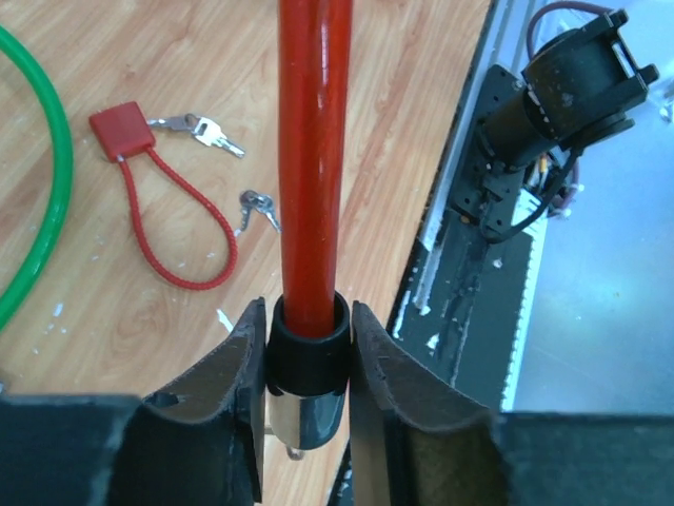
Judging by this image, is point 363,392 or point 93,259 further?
point 93,259

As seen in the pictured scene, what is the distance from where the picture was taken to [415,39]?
0.476 meters

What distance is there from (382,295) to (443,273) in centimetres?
6.8

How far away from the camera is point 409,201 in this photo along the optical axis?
0.411m

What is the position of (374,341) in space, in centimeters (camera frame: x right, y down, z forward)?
(0.9, 2.1, 11.1)

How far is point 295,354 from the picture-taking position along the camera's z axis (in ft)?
0.380

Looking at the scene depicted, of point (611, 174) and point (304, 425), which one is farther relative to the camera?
point (611, 174)

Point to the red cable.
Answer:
(314,157)

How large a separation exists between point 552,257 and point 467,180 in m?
0.124

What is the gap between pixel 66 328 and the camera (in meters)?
0.267

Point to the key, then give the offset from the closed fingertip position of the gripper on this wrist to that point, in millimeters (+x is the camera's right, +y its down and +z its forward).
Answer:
[256,207], offset (-53, -53, 193)

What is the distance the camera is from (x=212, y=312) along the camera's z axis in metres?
0.307

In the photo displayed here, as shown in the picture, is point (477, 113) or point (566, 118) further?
point (477, 113)

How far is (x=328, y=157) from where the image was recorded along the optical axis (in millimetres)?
93

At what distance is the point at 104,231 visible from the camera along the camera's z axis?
291 mm

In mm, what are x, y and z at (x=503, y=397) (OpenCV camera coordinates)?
(143, 124, 393)

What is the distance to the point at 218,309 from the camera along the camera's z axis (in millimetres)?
310

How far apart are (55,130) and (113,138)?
0.035 metres

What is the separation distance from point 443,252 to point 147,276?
0.819 ft

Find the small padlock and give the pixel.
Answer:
[121, 131]

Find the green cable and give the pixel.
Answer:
(61, 170)
